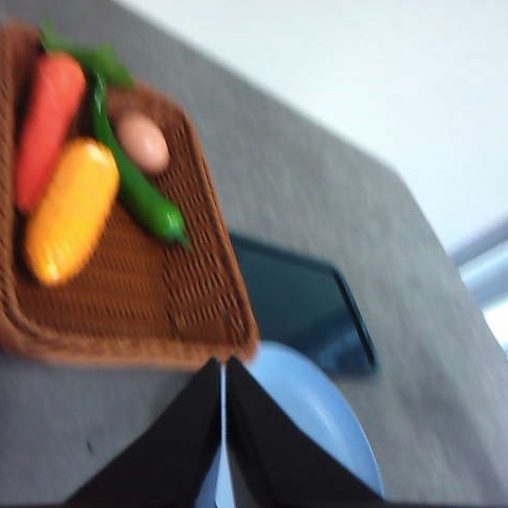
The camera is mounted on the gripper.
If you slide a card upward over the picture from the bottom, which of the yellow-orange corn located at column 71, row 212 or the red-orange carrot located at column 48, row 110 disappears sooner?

the yellow-orange corn

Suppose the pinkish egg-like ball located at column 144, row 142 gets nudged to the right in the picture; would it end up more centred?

yes

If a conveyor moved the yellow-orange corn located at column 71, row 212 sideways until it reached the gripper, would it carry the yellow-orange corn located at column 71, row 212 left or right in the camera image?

right

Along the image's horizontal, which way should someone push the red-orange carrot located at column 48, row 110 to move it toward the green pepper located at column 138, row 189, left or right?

right

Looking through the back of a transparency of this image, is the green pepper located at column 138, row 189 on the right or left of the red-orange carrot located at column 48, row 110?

left

